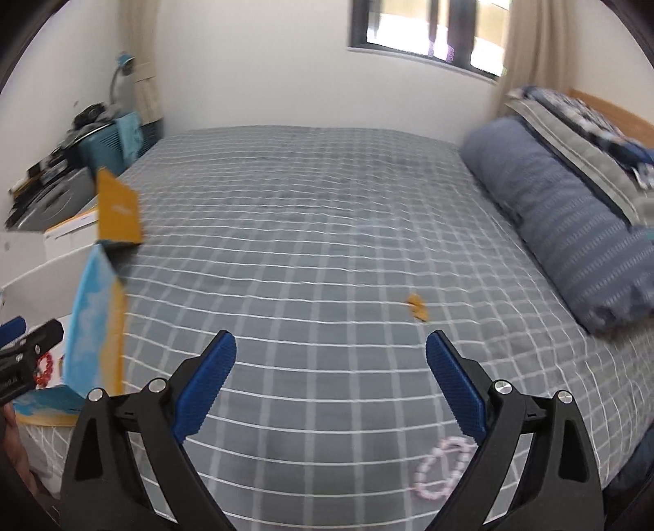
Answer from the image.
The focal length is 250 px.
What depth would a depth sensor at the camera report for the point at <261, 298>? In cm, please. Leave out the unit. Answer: 35.5
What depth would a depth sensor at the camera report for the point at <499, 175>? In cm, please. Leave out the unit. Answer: 61.5
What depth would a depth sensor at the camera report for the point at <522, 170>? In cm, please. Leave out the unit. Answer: 51.6
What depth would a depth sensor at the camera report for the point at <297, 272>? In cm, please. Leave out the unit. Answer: 40.5
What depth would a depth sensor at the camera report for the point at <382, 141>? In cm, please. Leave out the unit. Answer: 90.0
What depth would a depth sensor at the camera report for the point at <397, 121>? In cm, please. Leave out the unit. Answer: 96.6
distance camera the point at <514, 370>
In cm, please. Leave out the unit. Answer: 26.9
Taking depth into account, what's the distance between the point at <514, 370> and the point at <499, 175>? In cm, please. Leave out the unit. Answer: 60.5
